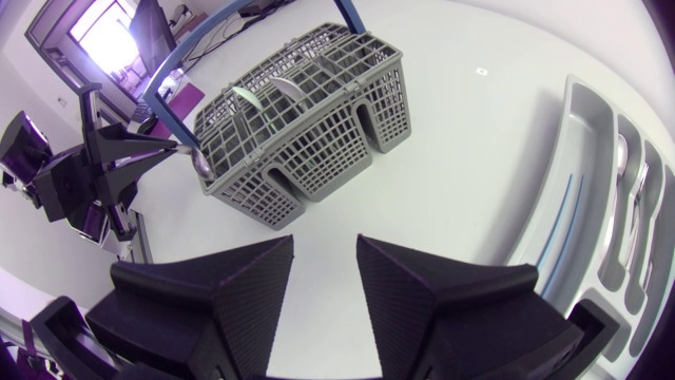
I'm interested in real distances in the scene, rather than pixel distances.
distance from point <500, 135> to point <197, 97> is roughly 71.2 centimeters
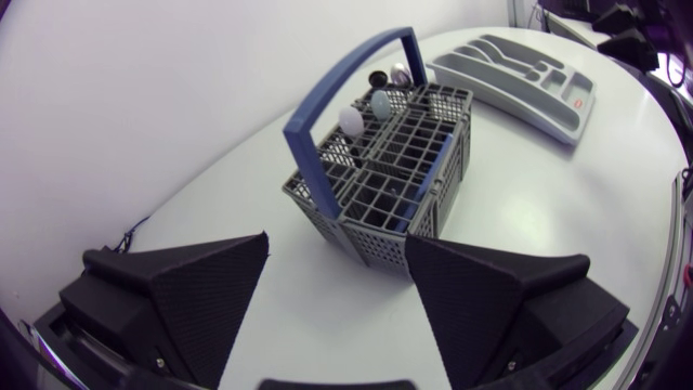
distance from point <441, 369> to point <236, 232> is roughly 38.3 centimeters
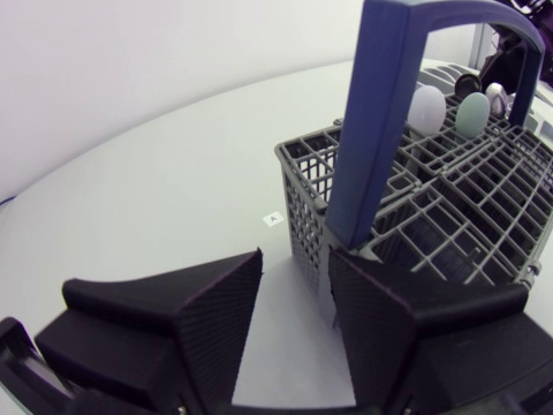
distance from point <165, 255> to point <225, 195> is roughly 10.0 centimeters
